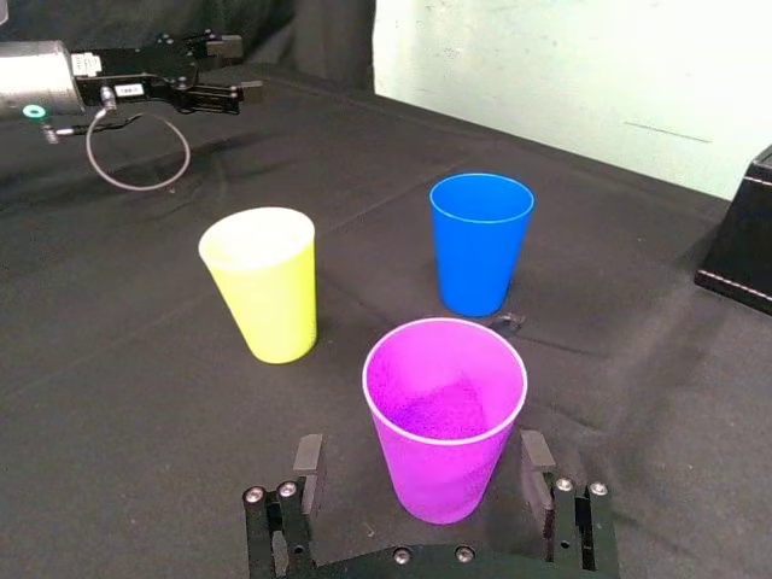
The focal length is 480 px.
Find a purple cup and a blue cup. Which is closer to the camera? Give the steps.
Purple cup: at (443, 379), depth: about 22.8 cm
Blue cup: at (480, 211), depth: about 33.2 cm
Comparison: 22.8 < 33.2
Answer: purple cup
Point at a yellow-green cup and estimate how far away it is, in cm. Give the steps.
Pixel: (256, 252)
Endpoints: (256, 209), (259, 358)
Span in the image = sqrt((259 - 256)^2 + (358 - 209)^2) = 149 px
Physical span: about 9.3 cm
Distance from the camera = focal length * physical span / span in the image = 480 * 9.3 / 149 = 30.0 cm
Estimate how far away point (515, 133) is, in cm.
89.1
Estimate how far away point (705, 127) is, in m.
0.652
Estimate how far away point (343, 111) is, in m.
0.666
